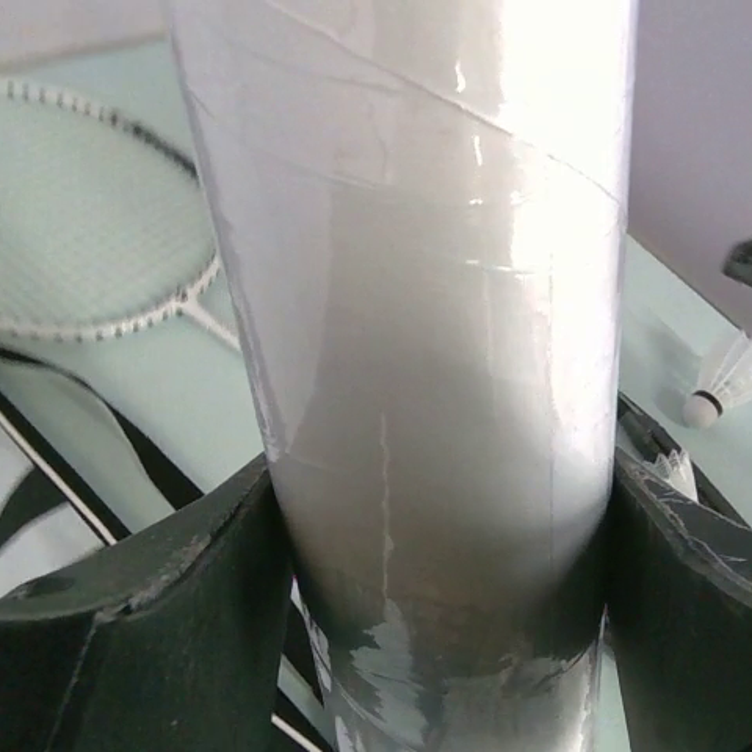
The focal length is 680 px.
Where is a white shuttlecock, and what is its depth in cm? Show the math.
Pixel: (740, 367)
Endpoints: (707, 353), (738, 405)
Apparent size = sqrt((738 - 707)^2 + (405 - 353)^2) = 61 px
Actual size ≈ 4.8 cm
Distance = focal length * actual size / apparent size = 680 * 4.8 / 61 = 53.5 cm
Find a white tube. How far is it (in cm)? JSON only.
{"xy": [412, 126], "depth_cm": 7.5}
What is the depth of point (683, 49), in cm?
59.9
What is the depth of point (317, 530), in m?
0.106
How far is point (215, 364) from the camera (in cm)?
41.9
